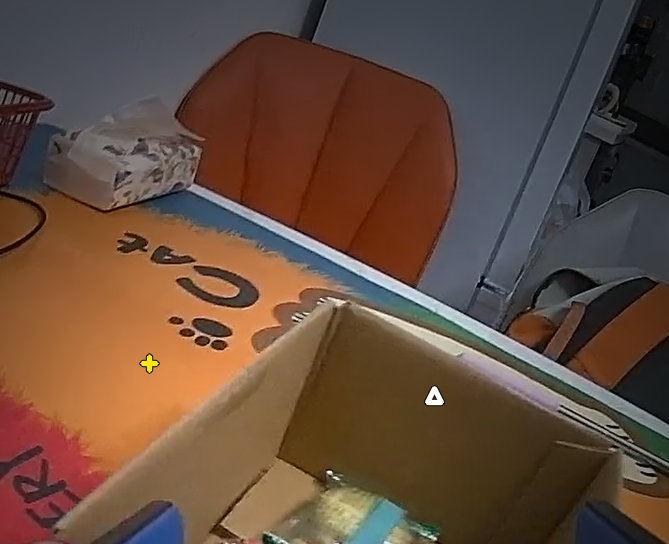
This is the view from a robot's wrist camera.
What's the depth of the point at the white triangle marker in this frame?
approximately 32.2 cm
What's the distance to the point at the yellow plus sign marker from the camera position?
approximately 41.9 cm
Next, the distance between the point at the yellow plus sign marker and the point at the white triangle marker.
approximately 18.9 cm
